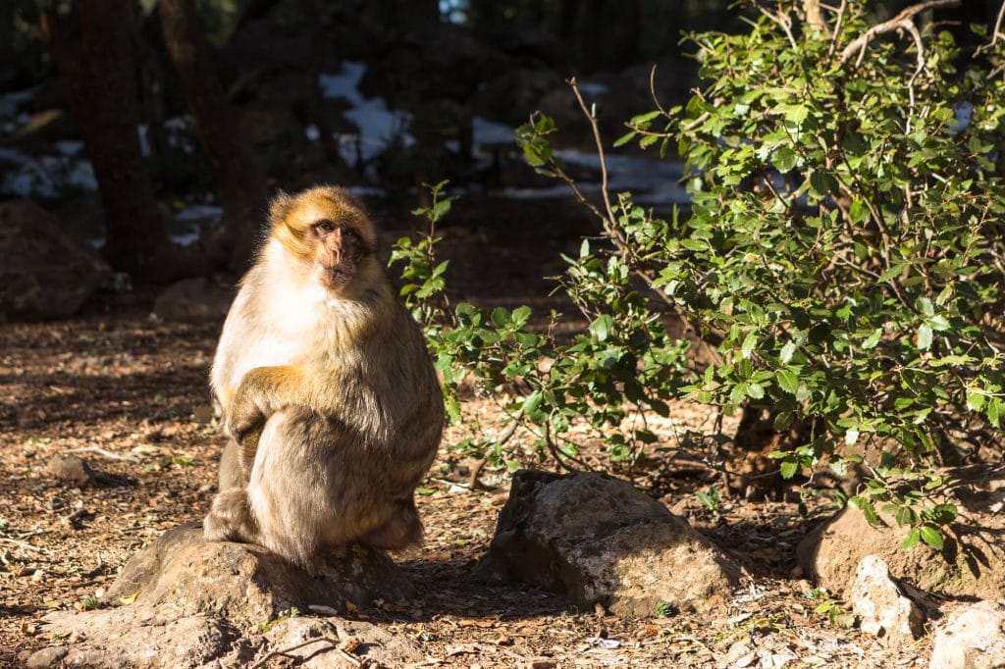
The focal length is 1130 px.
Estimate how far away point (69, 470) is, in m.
5.570
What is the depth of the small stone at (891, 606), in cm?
396.1
